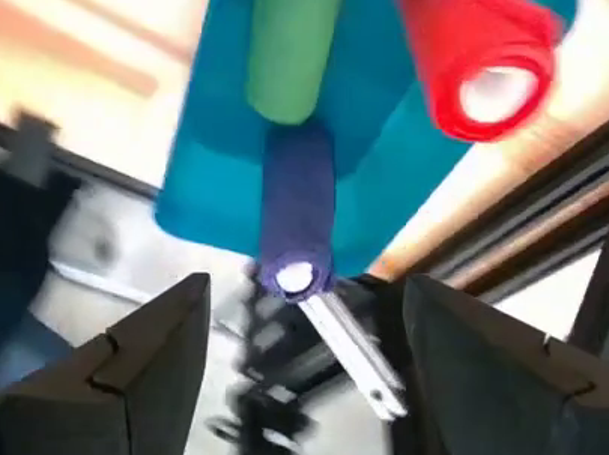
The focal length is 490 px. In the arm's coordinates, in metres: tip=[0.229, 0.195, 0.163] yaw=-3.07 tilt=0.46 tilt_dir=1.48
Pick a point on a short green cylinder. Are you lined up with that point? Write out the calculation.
Short green cylinder: at (292, 27)
Where the gripper would land: (313, 14)
Error right in the image ≈ -0.008 m
Error up in the image ≈ -0.005 m
Image right, in the arm's axes = (cos(yaw), sin(yaw)) = (cos(-3.07), sin(-3.07)) = (-0.997, -0.072)
Image up, in the arm's axes = (-sin(yaw), cos(yaw)) = (0.072, -0.997)
Move = error right × image right + error up × image up = -0.008 × (-0.997, -0.072) + (-0.005) × (0.072, -0.997) = (0.008, 0.006) m
New position = tip + move = (0.229, 0.195) + (0.008, 0.006) = (0.237, 0.201) m
Distance to move = √(0.008² + 0.006²) = 0.010 m
Lined up (within 0.02 m)? 0.010 < 0.02, so yes
